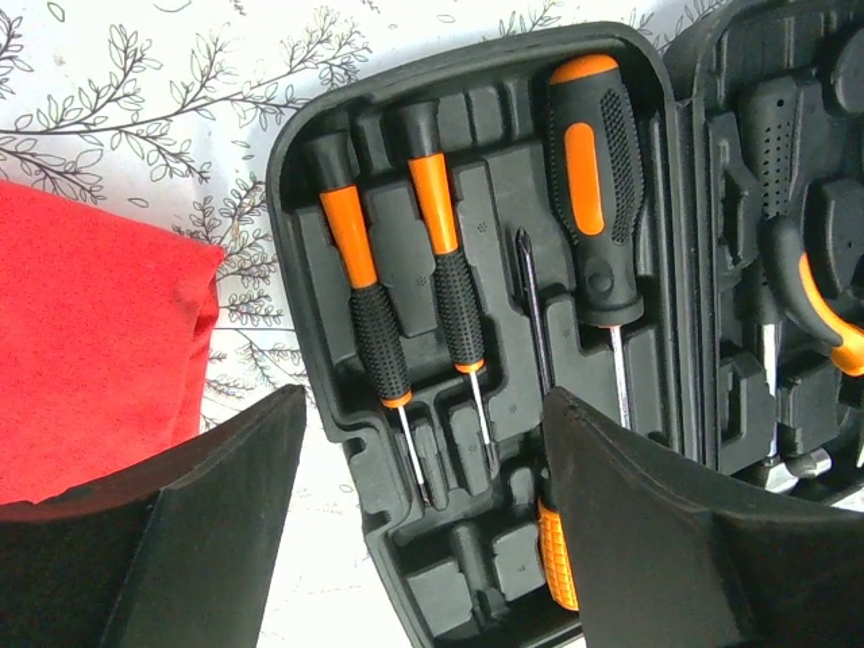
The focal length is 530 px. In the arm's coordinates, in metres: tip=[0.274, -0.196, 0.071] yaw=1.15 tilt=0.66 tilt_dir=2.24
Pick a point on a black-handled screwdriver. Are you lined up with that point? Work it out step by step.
Black-handled screwdriver: at (375, 331)
Spot straight below the gripper: (390, 358)
Error right in the image ≈ -0.004 m
Error up in the image ≈ 0.010 m
Image right, in the arm's axes = (cos(yaw), sin(yaw)) = (cos(1.15), sin(1.15)) = (0.408, 0.913)
Image up, in the arm's axes = (-sin(yaw), cos(yaw)) = (-0.913, 0.408)
Move = error right × image right + error up × image up = -0.004 × (0.408, 0.913) + 0.010 × (-0.913, 0.408) = (-0.011, 0.000) m
Goal = tip + move = (0.274, -0.196) + (-0.011, 0.000) = (0.263, -0.196) m
Distance to move = √((-0.011)² + 0.000²) = 0.011 m
Lined up (within 0.02 m)? 0.011 < 0.02, so yes
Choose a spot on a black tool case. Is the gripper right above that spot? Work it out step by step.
Black tool case: at (456, 559)
Spot straight below the gripper: (390, 358)
Error right in the image ≈ 0.028 m
Error up in the image ≈ -0.096 m
Image right, in the arm's axes = (cos(yaw), sin(yaw)) = (cos(1.15), sin(1.15)) = (0.408, 0.913)
Image up, in the arm's axes = (-sin(yaw), cos(yaw)) = (-0.913, 0.408)
Move = error right × image right + error up × image up = 0.028 × (0.408, 0.913) + (-0.096) × (-0.913, 0.408) = (0.099, -0.014) m
Goal = tip + move = (0.274, -0.196) + (0.099, -0.014) = (0.373, -0.210) m
Distance to move = √(0.099² + (-0.014)²) = 0.100 m
Lined up (within 0.02 m)? 0.100 ≥ 0.02, so no
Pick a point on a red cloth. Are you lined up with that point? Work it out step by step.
Red cloth: at (110, 307)
Spot straight below the gripper: (390, 358)
Error right in the image ≈ -0.081 m
Error up in the image ≈ 0.025 m
Image right, in the arm's axes = (cos(yaw), sin(yaw)) = (cos(1.15), sin(1.15)) = (0.408, 0.913)
Image up, in the arm's axes = (-sin(yaw), cos(yaw)) = (-0.913, 0.408)
Move = error right × image right + error up × image up = -0.081 × (0.408, 0.913) + 0.025 × (-0.913, 0.408) = (-0.056, -0.064) m
Goal = tip + move = (0.274, -0.196) + (-0.056, -0.064) = (0.218, -0.260) m
Distance to move = √((-0.056)² + (-0.064)²) = 0.085 m
Lined up (within 0.02 m)? 0.085 ≥ 0.02, so no
